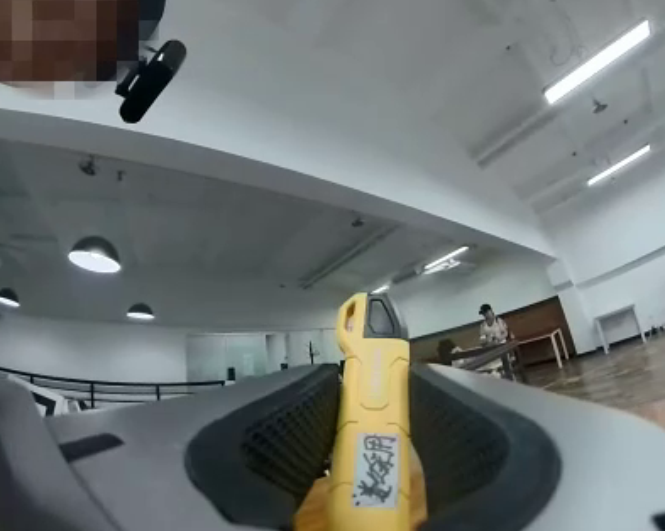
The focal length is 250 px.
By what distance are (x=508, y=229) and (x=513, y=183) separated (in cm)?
190.1

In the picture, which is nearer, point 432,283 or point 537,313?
point 537,313

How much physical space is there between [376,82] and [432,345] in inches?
319.65

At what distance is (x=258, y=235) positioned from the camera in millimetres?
5485

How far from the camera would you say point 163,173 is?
3543mm

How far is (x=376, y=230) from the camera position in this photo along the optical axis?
5765 millimetres

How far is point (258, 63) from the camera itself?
176.0 cm

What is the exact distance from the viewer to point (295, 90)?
1849mm

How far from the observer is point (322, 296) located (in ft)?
27.920

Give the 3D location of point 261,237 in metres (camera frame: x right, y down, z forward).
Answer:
(-1.566, -0.597, 5.579)

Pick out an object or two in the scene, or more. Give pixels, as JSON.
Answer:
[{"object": "yellow utility knife", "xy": [364, 486]}]

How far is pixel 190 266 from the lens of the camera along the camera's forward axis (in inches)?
257.07

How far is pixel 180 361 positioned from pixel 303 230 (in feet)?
16.682

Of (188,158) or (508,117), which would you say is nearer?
(188,158)

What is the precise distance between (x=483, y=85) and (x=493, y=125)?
83.0cm

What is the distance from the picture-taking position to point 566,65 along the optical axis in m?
1.963

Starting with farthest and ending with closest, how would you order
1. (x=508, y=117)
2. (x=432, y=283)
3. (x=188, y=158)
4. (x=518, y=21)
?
(x=432, y=283), (x=508, y=117), (x=518, y=21), (x=188, y=158)

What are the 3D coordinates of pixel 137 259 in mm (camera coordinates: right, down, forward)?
(-4955, -60, 5860)
